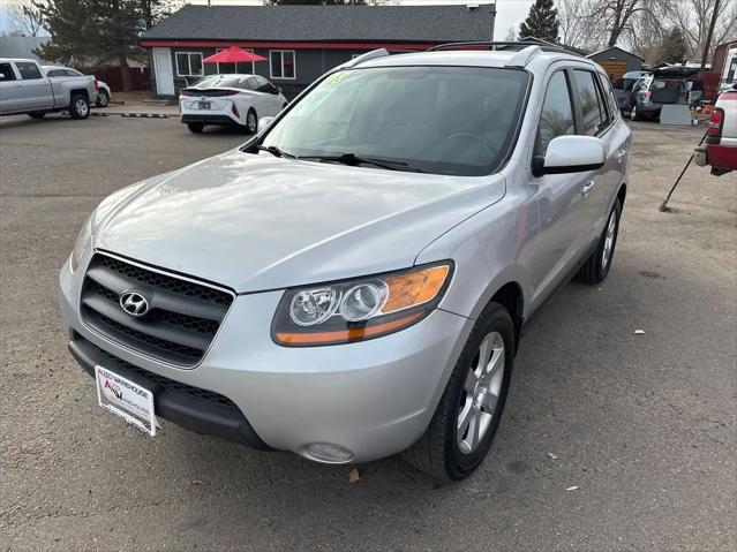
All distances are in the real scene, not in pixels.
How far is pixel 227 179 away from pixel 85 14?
37.6 metres

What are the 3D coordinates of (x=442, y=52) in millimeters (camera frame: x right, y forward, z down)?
(486, 3864, -1474)

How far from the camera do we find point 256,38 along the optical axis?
30.2 meters

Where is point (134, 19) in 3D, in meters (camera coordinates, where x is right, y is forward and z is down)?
(-14.01, 35.08, -15.39)

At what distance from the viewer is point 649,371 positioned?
364 centimetres

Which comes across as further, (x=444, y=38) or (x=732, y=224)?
(x=444, y=38)

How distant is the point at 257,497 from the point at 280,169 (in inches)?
61.6

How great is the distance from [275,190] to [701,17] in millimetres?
61884

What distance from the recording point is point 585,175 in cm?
369

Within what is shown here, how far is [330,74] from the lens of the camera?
4047mm

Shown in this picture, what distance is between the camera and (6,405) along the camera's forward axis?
3.09 m

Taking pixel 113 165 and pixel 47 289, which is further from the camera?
pixel 113 165

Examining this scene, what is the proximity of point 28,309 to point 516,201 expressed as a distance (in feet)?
11.6

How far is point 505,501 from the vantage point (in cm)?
251

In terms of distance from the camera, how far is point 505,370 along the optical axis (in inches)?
109

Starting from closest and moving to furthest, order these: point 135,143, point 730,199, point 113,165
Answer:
point 730,199
point 113,165
point 135,143

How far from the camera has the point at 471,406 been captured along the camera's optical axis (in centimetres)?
250

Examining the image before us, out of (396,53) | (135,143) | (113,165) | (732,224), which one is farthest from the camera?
(135,143)

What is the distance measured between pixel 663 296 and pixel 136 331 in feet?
14.1

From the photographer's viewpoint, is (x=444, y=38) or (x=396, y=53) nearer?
(x=396, y=53)

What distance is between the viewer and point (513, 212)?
2.62m

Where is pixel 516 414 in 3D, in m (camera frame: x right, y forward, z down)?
(0.79, 3.15, 0.74)

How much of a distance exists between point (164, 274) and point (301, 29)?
31507 millimetres
